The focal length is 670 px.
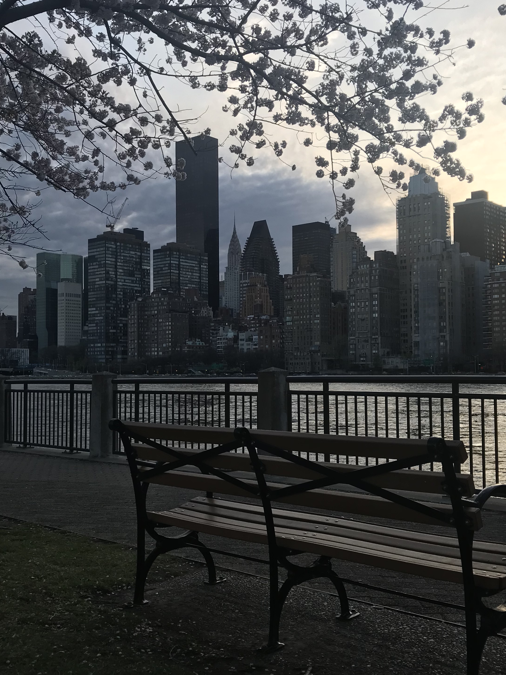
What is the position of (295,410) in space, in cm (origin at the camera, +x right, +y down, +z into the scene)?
(61, 105, 958)

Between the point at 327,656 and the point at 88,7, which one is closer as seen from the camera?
the point at 327,656

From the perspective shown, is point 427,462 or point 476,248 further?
point 476,248

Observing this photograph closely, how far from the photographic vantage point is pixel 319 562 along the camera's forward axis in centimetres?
373

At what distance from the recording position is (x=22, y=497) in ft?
26.3

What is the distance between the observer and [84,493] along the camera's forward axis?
8.24 m

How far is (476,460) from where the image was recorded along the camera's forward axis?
1251 cm

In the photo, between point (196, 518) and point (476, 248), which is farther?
point (476, 248)

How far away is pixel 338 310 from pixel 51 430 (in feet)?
112

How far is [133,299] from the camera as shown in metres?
32.9

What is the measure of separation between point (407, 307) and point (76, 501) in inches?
1786

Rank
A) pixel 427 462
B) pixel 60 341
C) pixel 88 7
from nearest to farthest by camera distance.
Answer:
1. pixel 427 462
2. pixel 88 7
3. pixel 60 341

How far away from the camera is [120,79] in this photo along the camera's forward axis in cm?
829

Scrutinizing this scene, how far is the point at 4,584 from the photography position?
448 centimetres

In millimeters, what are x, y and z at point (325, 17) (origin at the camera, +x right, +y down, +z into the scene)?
(833, -3656, 7717)

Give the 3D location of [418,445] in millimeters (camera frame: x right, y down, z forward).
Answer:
(720, 472, 2918)

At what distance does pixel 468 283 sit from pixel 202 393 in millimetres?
48093

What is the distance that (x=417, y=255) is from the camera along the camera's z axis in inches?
1588

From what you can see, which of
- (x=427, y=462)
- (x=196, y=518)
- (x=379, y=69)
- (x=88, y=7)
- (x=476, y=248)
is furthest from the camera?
(x=476, y=248)

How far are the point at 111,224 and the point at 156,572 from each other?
5.27 meters

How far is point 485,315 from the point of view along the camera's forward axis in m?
51.1

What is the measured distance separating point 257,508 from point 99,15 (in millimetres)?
4819

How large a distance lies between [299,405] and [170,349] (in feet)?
139
